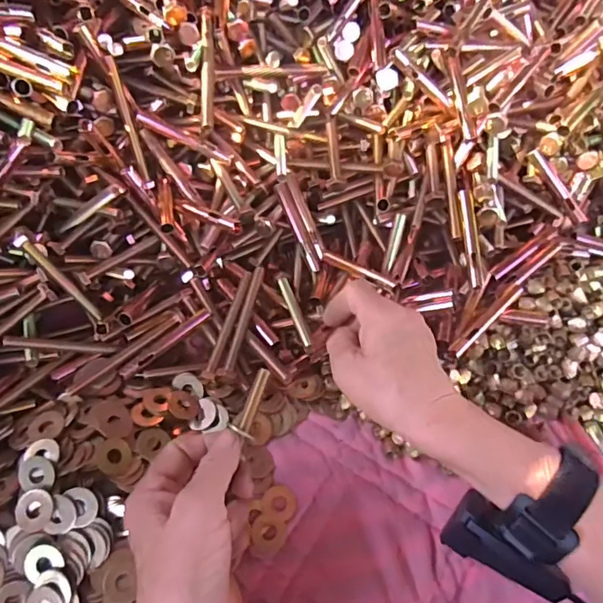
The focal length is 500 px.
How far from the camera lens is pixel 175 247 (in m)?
0.443

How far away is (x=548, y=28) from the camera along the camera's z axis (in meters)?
0.485

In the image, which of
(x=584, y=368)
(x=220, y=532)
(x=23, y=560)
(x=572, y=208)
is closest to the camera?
(x=220, y=532)

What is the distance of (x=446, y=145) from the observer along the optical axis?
0.448 m

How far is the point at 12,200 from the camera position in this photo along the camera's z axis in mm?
404

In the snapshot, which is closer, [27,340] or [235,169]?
[27,340]

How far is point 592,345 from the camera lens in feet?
1.362

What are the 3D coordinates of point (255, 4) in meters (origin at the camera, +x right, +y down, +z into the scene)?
(-0.039, -0.248, 0.427)

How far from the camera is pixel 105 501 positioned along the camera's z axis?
1.087 feet

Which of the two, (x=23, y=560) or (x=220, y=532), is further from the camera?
(x=23, y=560)

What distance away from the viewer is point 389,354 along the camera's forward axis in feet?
1.044

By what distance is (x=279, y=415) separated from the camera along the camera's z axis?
39.4cm

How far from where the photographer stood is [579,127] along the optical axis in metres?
0.440

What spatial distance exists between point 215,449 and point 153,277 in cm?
21.5

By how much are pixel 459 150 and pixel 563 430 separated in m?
0.249

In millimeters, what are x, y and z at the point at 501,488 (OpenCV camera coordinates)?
(115, 108, 290)

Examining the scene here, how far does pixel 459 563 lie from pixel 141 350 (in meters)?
0.278

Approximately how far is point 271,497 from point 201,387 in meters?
0.100

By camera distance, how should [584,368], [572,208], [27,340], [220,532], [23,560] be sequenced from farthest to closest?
[572,208] → [584,368] → [27,340] → [23,560] → [220,532]

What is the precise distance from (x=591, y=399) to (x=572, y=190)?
0.634 ft

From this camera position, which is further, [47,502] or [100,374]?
[100,374]

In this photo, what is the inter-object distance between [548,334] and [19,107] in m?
0.445

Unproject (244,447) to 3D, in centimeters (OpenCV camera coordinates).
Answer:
(-4.3, 11.1, 37.9)
